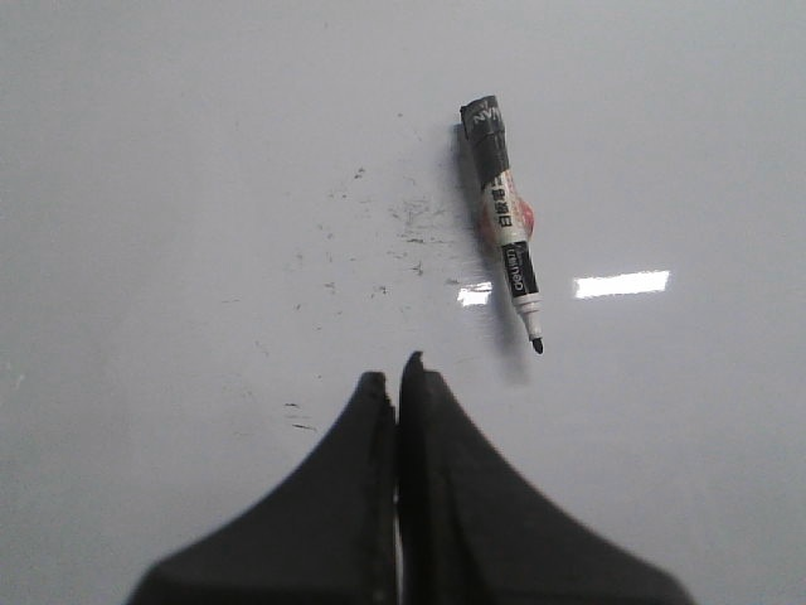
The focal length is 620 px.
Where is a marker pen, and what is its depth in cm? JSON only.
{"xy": [482, 122], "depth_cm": 33.0}
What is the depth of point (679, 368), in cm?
33.5
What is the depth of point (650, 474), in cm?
33.0
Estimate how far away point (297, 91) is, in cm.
36.4
